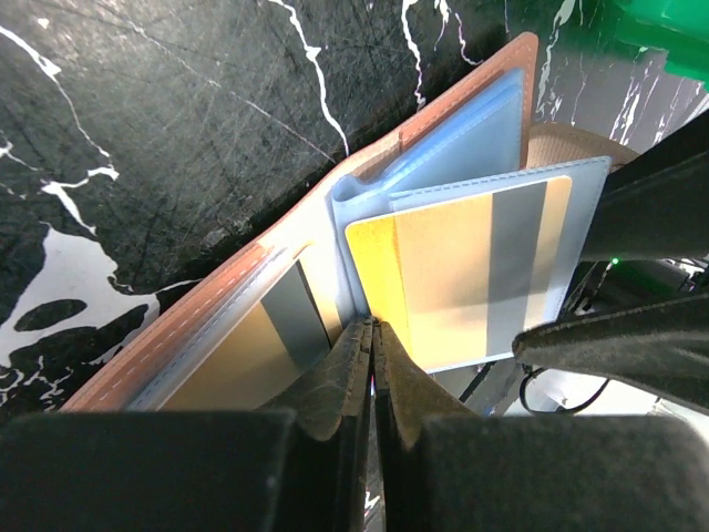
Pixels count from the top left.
* **depth reading for the point at (396, 255) (inches):** 4.7
* **shallower of the gold credit card at pixel (449, 272) and the point at (316, 144):** point at (316, 144)
* **closer to camera (the point at (525, 48) vs the point at (700, 278)):** point at (525, 48)
* **range to the point at (168, 338) (inches):** 3.6
* **estimated 3D distance, the point at (675, 305) to the point at (525, 48) (inches):** 3.2
* **dist the gold credit card at pixel (449, 272) to the point at (341, 177) (inches):** 1.6
* **the point at (341, 177) depth (inches):** 4.3
* **viewer distance to the point at (675, 305) (inches):** 4.1
